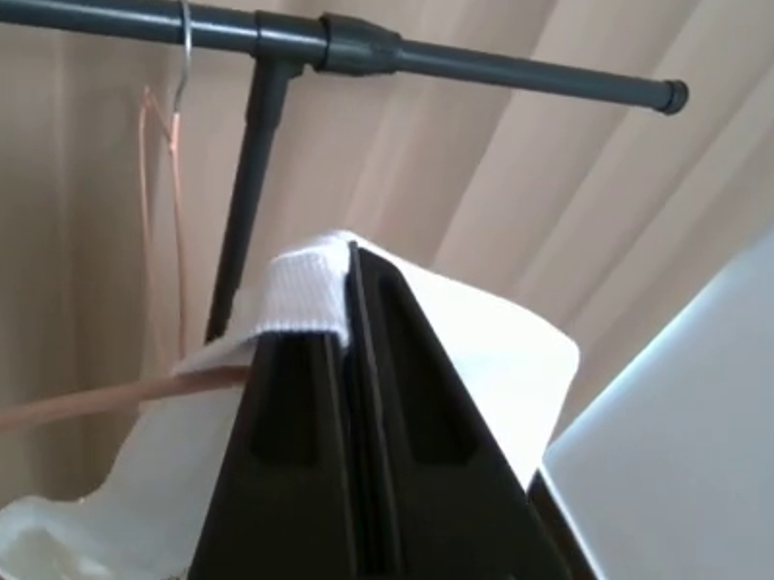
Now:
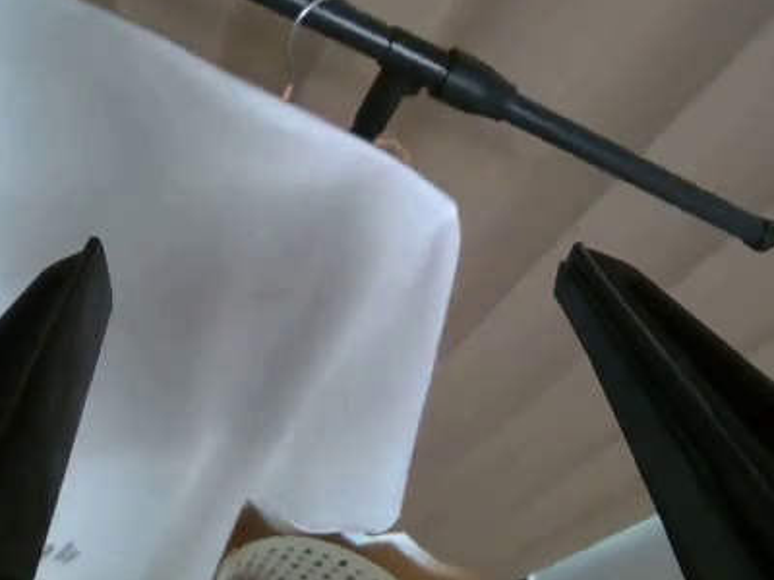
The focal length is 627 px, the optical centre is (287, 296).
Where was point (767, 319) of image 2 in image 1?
[671, 167]
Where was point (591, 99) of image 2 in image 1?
[454, 16]
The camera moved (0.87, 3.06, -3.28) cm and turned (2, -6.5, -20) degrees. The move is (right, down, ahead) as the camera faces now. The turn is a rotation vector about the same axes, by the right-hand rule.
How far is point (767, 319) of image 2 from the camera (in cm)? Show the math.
Same point in image 1: (671, 167)
Lens distortion: too large to triangulate
Depth by eye ≈ 91.1 cm
